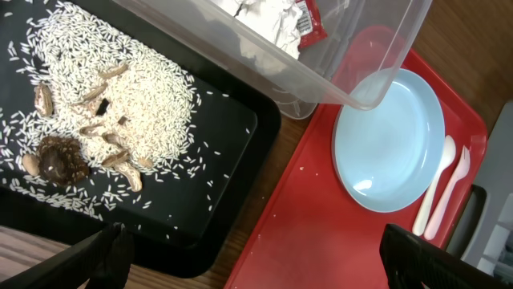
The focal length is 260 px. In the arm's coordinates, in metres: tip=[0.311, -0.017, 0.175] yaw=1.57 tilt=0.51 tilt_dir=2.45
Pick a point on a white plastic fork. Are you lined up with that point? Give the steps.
White plastic fork: pixel (463, 164)
Spot straight below the gripper: (196, 166)
Error right in the picture ≈ 0.406 m
Error up in the picture ≈ -0.014 m
Picture right, in the arm's axes = (cos(yaw), sin(yaw)) = (cos(1.57), sin(1.57)) = (0.001, 1.000)
Picture up, in the arm's axes = (-sin(yaw), cos(yaw)) = (-1.000, 0.001)
Move = error right * picture right + error up * picture up = 0.406 * (0.001, 1.000) + (-0.014) * (-1.000, 0.001) = (0.014, 0.406) m
Goal = tip + move = (0.311, -0.017) + (0.014, 0.406) = (0.325, 0.389) m
Distance to move = sqrt(0.014^2 + 0.406^2) = 0.406 m
Lined up (within 0.02 m)? 0.406 >= 0.02, so no
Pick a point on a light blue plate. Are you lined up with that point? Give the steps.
Light blue plate: pixel (389, 137)
Spot straight below the gripper: (196, 166)
Error right in the picture ≈ 0.257 m
Error up in the picture ≈ 0.028 m
Picture right, in the arm's axes = (cos(yaw), sin(yaw)) = (cos(1.57), sin(1.57)) = (0.001, 1.000)
Picture up, in the arm's axes = (-sin(yaw), cos(yaw)) = (-1.000, 0.001)
Move = error right * picture right + error up * picture up = 0.257 * (0.001, 1.000) + 0.028 * (-1.000, 0.001) = (-0.028, 0.257) m
Goal = tip + move = (0.311, -0.017) + (-0.028, 0.257) = (0.283, 0.240) m
Distance to move = sqrt((-0.028)^2 + 0.257^2) = 0.259 m
Lined up (within 0.02 m)? 0.259 >= 0.02, so no
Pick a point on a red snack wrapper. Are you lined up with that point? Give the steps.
Red snack wrapper: pixel (313, 32)
Spot straight below the gripper: (196, 166)
Error right in the picture ≈ 0.126 m
Error up in the picture ≈ 0.146 m
Picture right, in the arm's axes = (cos(yaw), sin(yaw)) = (cos(1.57), sin(1.57)) = (0.001, 1.000)
Picture up, in the arm's axes = (-sin(yaw), cos(yaw)) = (-1.000, 0.001)
Move = error right * picture right + error up * picture up = 0.126 * (0.001, 1.000) + 0.146 * (-1.000, 0.001) = (-0.146, 0.126) m
Goal = tip + move = (0.311, -0.017) + (-0.146, 0.126) = (0.165, 0.109) m
Distance to move = sqrt((-0.146)^2 + 0.126^2) = 0.193 m
Lined up (within 0.02 m)? 0.193 >= 0.02, so no
